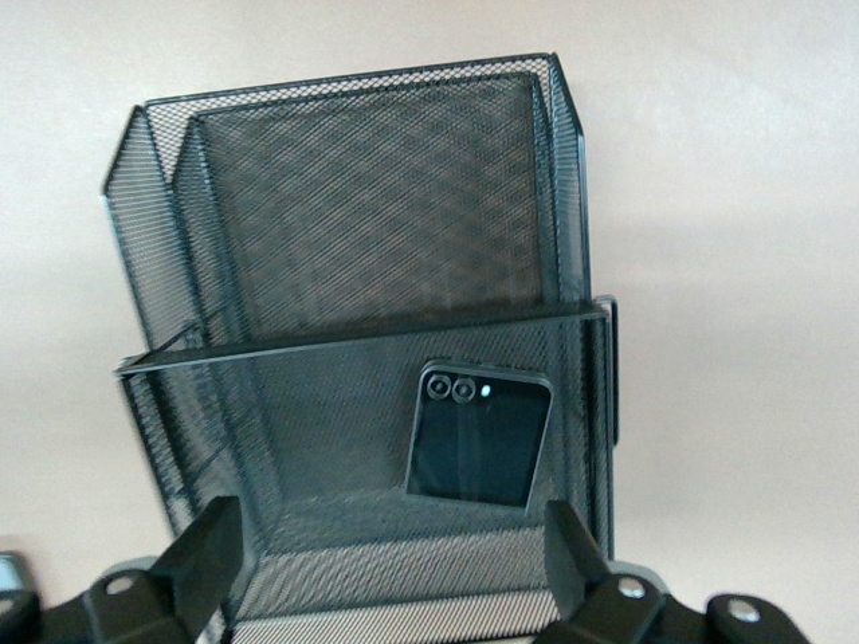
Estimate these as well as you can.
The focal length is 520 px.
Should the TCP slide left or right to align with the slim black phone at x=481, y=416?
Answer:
Right.
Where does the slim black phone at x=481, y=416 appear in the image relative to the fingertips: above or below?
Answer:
Above.
